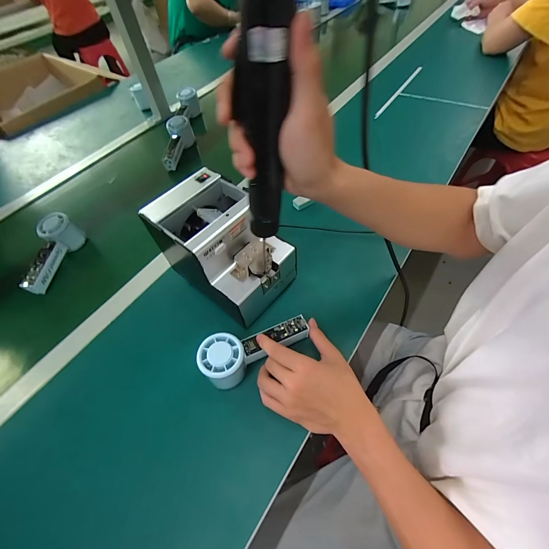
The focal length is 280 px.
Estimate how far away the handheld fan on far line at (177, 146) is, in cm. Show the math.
Endpoints: (179, 115), (174, 171)
Physical span ~ 14.7 cm
Span in the image = sqrt((179 - 174)**2 + (171 - 115)**2) = 56 px
Distance = focal length * physical span / span in the image = 280 * 14.7 / 56 = 73.5 cm
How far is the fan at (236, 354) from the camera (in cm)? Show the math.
Endpoints: (208, 379), (302, 315)
Physical span ~ 15.6 cm
Span in the image = sqrt((302 - 208)**2 + (379 - 315)**2) = 114 px
Distance = focal length * physical span / span in the image = 280 * 15.6 / 114 = 38.3 cm
